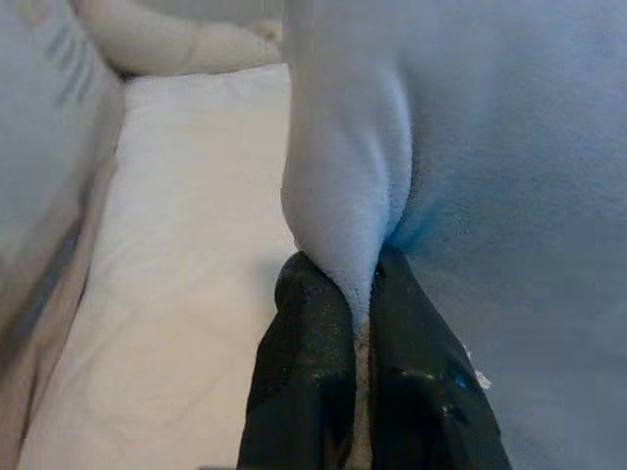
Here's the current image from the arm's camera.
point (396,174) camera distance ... 0.085 meters
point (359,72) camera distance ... 0.086 meters
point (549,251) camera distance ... 0.093 meters
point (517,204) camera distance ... 0.093 meters
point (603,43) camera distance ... 0.088 meters
